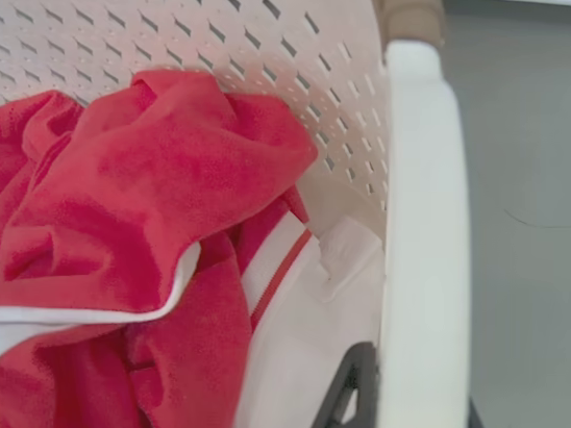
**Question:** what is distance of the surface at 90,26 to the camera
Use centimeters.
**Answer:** Close to 19.9cm.

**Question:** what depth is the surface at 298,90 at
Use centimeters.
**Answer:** Looks like 17.7cm.

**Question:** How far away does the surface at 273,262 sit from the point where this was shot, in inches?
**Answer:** Close to 7.0in.

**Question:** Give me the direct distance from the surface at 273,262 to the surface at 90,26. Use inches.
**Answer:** My estimate is 4.1in.

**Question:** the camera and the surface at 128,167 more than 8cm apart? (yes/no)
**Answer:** yes

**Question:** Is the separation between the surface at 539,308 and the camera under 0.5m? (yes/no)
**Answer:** yes

